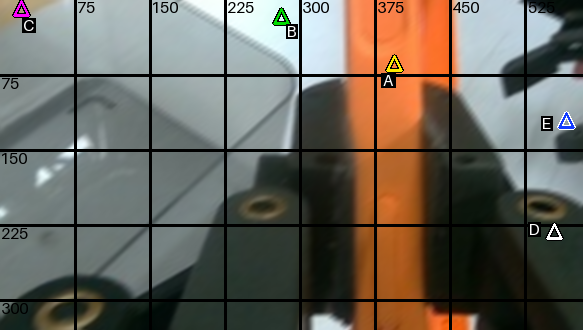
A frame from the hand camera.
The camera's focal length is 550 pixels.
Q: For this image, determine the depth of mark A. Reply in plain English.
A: About 9.6 cm.
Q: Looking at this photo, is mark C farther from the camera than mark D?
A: Yes.
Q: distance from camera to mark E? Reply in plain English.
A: 43.0 cm.
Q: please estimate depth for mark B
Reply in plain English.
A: 46.5 cm from the camera.
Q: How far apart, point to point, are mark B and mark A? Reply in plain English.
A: It comes to 38.5 cm.
